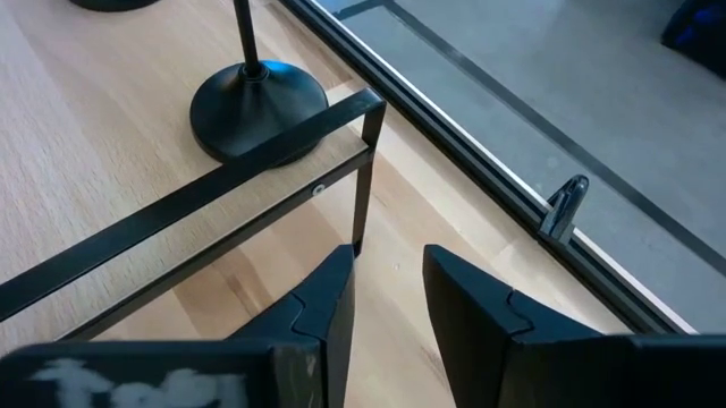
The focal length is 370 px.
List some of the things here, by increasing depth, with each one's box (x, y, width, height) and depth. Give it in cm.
- black round stand: [189, 0, 139, 165]; 17.0 cm
- black clamp: [538, 175, 51, 70]; 30.6 cm

